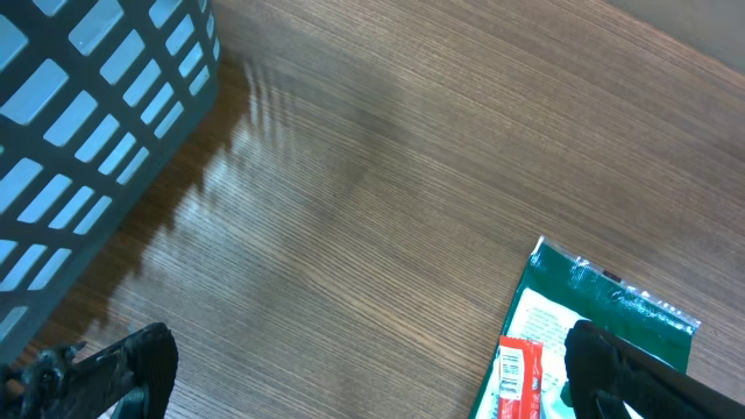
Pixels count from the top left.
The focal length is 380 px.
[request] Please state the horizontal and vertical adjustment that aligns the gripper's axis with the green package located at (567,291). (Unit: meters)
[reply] The gripper should go 0.151 meters to the right and 0.113 meters down.
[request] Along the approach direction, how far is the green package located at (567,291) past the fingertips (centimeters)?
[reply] Approx. 16.5 centimeters.
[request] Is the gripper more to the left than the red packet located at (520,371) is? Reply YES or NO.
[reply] YES
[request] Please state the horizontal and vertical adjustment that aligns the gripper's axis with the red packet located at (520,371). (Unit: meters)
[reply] The in-plane displacement from the gripper axis to the red packet located at (520,371) amounts to 0.107 meters to the right and 0.153 meters down.
